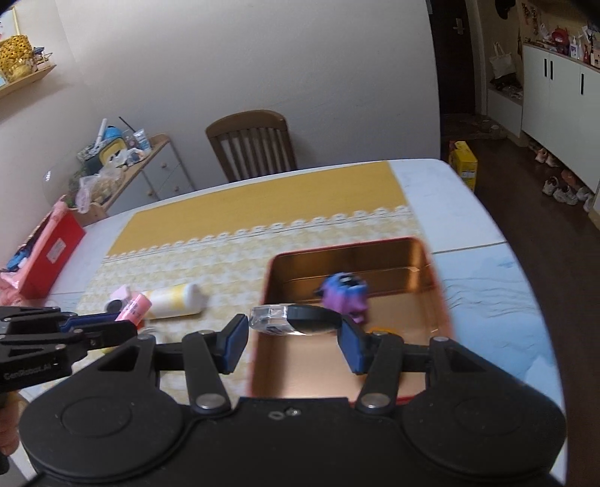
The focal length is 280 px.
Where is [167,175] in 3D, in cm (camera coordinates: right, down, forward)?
(-58.5, -37.2, 116.3)

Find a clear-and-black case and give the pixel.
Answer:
(296,318)

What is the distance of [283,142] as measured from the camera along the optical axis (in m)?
1.020

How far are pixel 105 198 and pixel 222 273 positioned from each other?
718mm

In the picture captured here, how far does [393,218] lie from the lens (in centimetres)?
41.8

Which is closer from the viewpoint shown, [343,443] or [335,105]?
[343,443]

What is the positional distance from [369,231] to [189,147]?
1.155 meters

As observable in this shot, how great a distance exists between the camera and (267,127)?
1.029 metres

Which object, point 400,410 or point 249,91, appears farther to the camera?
point 249,91

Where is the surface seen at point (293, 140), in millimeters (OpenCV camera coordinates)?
(0, -531, 1209)

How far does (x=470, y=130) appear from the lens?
78.80 inches

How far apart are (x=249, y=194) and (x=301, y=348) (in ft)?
1.239

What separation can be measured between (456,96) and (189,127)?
8.518ft

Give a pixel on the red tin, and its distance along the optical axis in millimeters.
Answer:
[429,270], 271 millimeters

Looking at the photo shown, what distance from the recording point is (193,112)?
3.639 feet

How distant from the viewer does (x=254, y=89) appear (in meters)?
1.039

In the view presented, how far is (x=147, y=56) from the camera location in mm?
885

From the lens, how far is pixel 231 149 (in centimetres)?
122.6

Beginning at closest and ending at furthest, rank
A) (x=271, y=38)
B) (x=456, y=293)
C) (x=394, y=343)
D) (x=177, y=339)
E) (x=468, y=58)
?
(x=394, y=343) → (x=456, y=293) → (x=177, y=339) → (x=271, y=38) → (x=468, y=58)
